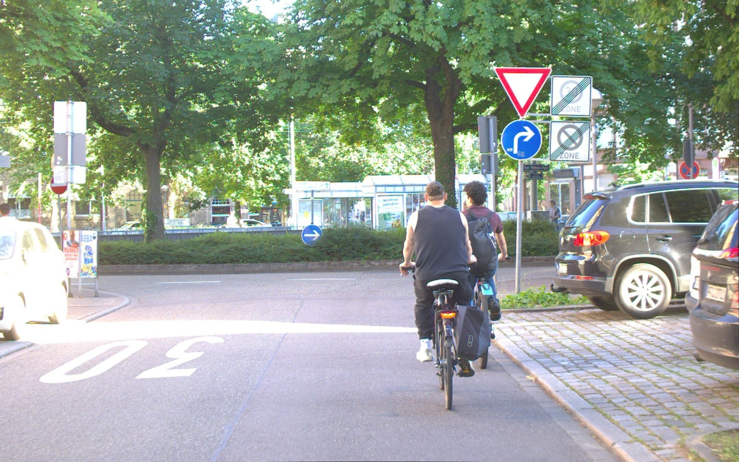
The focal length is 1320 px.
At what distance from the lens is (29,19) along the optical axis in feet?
97.8

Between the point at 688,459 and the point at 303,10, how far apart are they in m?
29.5

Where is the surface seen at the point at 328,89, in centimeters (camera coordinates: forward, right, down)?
(3461, -101, -357)

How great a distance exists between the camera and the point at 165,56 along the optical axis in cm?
3608

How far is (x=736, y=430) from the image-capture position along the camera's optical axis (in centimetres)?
867

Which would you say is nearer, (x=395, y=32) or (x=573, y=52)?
(x=395, y=32)

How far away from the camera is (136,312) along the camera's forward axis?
828 inches

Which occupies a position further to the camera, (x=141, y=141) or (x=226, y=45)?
(x=141, y=141)

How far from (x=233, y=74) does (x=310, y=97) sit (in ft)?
7.79

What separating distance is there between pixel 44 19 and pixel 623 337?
66.7 ft

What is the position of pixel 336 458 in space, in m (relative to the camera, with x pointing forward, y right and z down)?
(8.05, -0.19, 1.41)

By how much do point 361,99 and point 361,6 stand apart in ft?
10.1

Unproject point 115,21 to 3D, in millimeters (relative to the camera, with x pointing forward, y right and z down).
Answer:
(31308, -5981, -4821)

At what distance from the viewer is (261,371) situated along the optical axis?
12380 mm

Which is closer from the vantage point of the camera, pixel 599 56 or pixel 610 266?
pixel 610 266

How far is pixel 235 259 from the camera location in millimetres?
36512

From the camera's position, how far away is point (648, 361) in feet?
40.9

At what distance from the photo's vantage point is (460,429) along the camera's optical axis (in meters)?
9.17

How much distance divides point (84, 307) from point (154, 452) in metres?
13.8

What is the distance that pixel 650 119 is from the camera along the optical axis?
3902cm

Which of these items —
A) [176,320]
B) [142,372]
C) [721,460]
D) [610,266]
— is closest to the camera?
[721,460]

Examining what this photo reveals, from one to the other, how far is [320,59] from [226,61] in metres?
6.42

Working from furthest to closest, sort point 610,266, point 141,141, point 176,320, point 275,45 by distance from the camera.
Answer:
point 141,141
point 275,45
point 176,320
point 610,266
